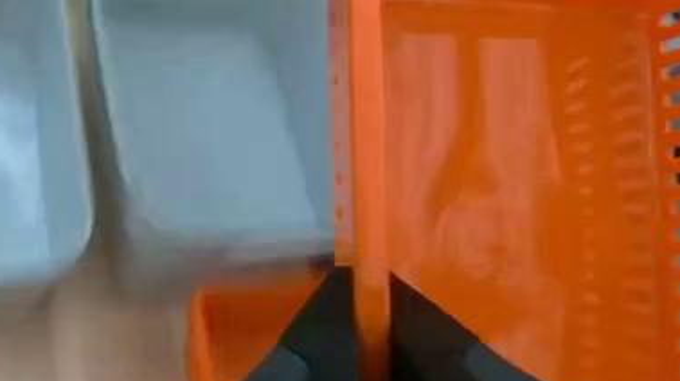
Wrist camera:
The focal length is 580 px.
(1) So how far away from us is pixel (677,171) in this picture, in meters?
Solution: I'd say 0.211 m.
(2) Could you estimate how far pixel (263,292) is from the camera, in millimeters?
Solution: About 279 mm from the camera.
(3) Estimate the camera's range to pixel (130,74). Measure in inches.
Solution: Around 14.8 in.
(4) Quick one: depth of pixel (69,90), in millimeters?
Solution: Roughly 303 mm.
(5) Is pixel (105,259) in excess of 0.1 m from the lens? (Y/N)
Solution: Y
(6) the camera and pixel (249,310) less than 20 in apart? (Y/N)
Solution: Y
